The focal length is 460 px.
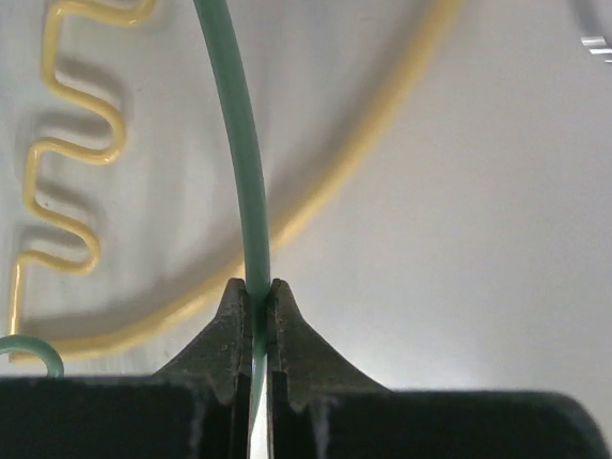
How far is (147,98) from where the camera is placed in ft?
0.519

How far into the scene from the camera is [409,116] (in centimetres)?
16.4

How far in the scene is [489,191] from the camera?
17.6 cm

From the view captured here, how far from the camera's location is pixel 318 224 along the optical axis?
0.179 m

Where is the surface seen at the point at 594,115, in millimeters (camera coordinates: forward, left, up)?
(166, -99, 39)

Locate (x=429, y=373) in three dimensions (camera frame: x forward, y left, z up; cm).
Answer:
(20.9, -5.4, -6.4)

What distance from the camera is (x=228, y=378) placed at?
73 mm

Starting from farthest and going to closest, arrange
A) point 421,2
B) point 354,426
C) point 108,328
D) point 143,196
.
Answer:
point 108,328
point 143,196
point 421,2
point 354,426

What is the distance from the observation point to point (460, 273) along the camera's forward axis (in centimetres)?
18.9

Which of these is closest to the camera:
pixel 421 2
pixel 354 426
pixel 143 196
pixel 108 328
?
pixel 354 426

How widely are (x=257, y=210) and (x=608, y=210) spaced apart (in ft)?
0.449

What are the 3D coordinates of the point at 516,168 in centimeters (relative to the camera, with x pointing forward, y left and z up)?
(17.3, -7.5, 2.2)

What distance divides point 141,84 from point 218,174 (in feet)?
0.135

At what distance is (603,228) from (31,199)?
220mm

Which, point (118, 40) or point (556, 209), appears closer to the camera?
point (118, 40)

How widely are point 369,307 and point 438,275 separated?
0.031 metres

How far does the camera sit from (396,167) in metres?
0.171

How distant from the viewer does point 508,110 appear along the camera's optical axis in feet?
0.540

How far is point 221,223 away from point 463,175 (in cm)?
9.2

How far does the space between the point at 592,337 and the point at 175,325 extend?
0.177 meters

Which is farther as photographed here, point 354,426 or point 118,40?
point 118,40

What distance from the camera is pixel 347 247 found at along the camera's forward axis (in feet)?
0.601

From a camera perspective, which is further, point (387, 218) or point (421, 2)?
point (387, 218)
